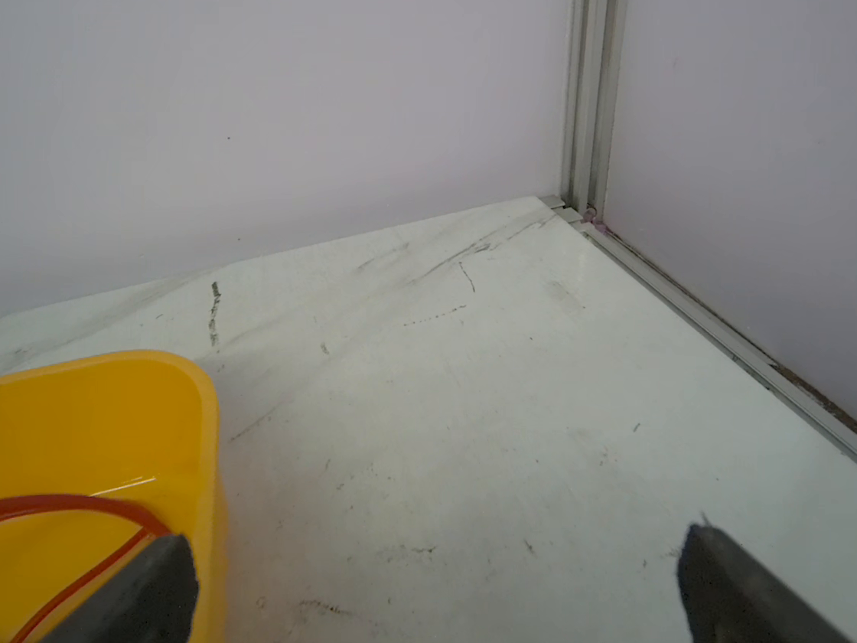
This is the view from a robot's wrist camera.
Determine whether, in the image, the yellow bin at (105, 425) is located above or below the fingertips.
above
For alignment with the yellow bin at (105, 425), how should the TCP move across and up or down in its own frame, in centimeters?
left by 13.7 centimetres and down by 7.1 centimetres
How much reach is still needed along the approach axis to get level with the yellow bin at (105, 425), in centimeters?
10.8 centimetres
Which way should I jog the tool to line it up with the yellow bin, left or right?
left
